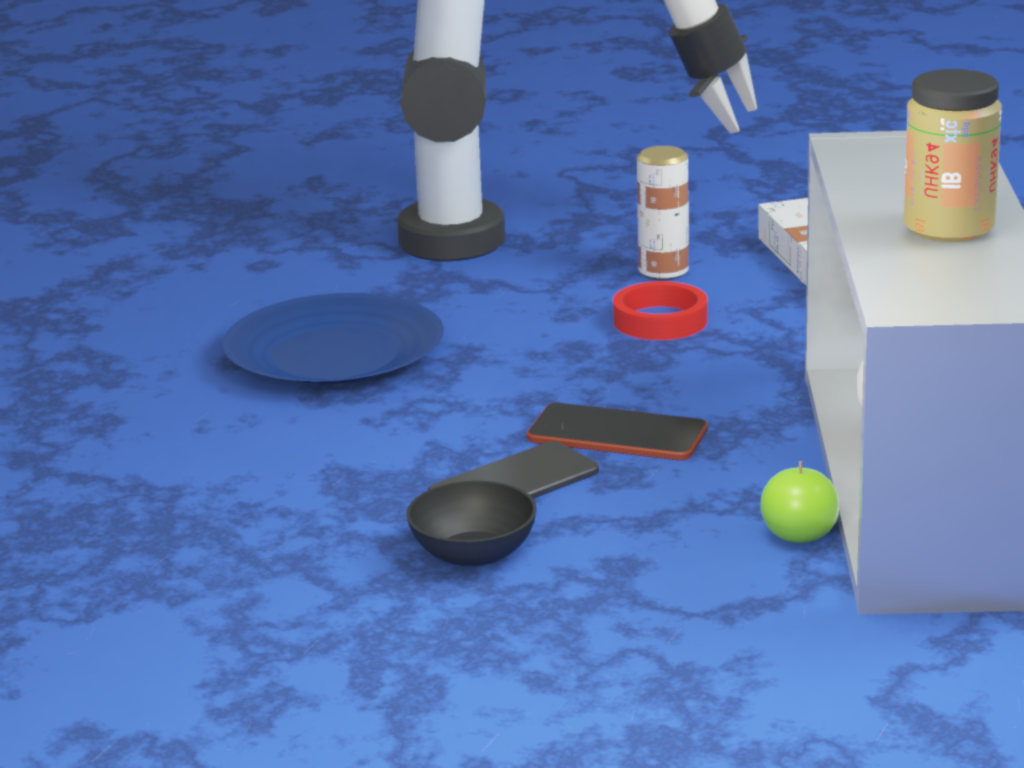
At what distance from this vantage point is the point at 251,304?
240.6 centimetres

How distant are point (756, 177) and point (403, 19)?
865 mm

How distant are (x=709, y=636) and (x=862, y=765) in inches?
7.95

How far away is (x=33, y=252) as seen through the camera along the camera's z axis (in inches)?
101.09

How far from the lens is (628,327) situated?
2.29m

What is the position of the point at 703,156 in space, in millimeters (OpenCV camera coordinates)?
(232, -275, 2778)

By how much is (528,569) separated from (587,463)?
0.591 ft

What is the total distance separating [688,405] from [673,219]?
1.034ft

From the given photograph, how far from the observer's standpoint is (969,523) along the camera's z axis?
175.1 cm

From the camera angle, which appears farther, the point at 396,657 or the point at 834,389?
the point at 834,389

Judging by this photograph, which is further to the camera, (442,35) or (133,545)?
(442,35)

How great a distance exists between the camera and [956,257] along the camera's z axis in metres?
1.80

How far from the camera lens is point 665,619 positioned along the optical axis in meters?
1.79

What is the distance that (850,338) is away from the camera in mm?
2156

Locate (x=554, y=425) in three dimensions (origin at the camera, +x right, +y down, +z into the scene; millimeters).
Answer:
(39, 38, 2095)

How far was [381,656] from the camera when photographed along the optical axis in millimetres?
1756

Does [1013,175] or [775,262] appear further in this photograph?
[1013,175]
